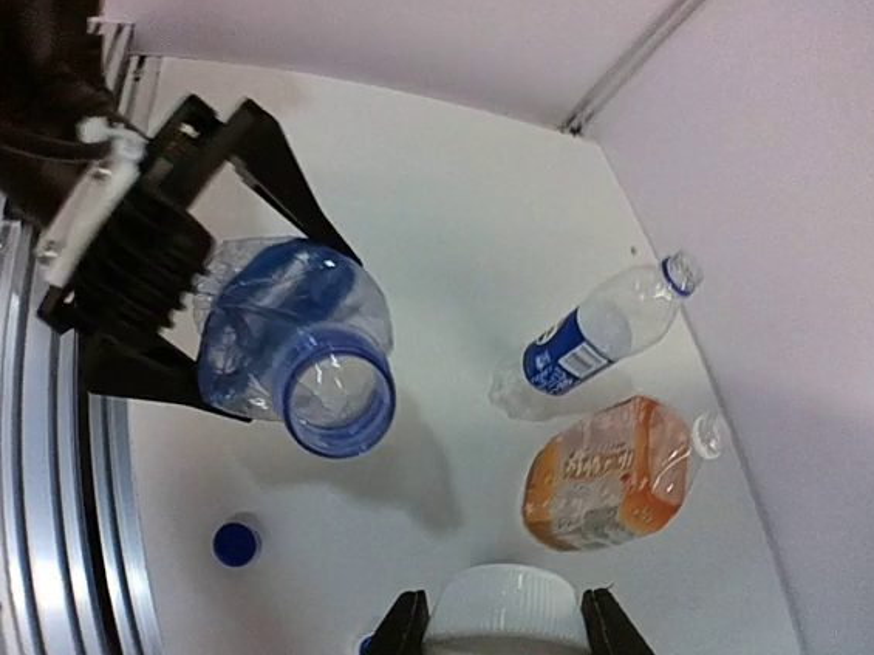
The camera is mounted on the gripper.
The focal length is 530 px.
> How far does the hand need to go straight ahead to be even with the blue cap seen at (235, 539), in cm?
Only counting the approach direction, the blue cap seen at (235, 539) is forward of the fingertip plane by 16.7 centimetres.
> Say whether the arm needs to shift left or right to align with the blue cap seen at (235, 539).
Horizontally, the blue cap seen at (235, 539) is offset from the gripper to the left.
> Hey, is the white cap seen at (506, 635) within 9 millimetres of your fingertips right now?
no
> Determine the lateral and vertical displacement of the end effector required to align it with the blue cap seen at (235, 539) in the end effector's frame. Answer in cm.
The alignment correction needed for the blue cap seen at (235, 539) in the end effector's frame is 17.9 centimetres left and 16.6 centimetres down.
